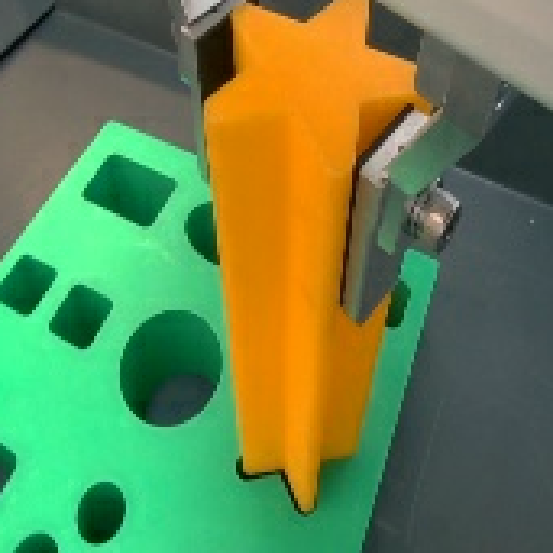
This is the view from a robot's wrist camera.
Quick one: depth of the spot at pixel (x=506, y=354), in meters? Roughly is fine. Close to 0.32 m.
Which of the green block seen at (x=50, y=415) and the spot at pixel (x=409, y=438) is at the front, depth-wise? The green block seen at (x=50, y=415) is in front.
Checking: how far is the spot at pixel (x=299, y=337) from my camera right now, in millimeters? It's about 159 mm away.
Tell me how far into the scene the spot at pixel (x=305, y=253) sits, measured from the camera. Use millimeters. Looks like 133 mm.
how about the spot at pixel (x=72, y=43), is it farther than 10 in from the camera yes
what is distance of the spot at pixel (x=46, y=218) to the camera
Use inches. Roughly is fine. The spot at pixel (x=46, y=218) sits about 12 in away.
